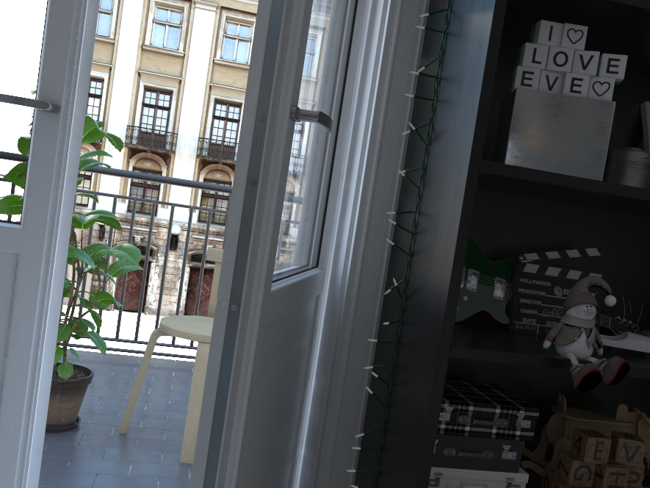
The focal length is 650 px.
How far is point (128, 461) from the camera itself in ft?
7.18

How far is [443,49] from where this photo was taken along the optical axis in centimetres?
122

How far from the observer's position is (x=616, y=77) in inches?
43.4

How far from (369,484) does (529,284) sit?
52 centimetres

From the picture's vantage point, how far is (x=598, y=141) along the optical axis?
110 centimetres

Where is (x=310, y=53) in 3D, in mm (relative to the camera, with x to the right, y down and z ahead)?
(-24, -308, 1058)

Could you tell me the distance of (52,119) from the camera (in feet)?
4.57

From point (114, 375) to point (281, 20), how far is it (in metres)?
2.59

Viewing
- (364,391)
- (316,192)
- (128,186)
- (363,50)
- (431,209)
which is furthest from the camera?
(128,186)

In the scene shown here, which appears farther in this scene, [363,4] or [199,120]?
[199,120]

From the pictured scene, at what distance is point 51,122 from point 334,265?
2.25ft

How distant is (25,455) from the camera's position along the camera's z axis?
56.6 inches

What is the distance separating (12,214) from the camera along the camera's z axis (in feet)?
4.61

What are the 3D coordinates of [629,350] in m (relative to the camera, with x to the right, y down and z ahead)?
(0.61, 0.21, 1.31)

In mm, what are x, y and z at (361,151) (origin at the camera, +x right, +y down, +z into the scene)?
(78, -196, 1391)

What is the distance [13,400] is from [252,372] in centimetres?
77

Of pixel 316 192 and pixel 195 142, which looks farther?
pixel 195 142

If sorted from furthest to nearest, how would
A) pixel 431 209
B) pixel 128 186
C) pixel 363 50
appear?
pixel 128 186, pixel 363 50, pixel 431 209

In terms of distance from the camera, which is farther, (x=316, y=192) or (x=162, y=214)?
(x=162, y=214)

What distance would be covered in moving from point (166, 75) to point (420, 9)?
22.8 meters

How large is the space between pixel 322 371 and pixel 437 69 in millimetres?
692

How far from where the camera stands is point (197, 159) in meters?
23.2

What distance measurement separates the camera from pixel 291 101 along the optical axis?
36.0 inches
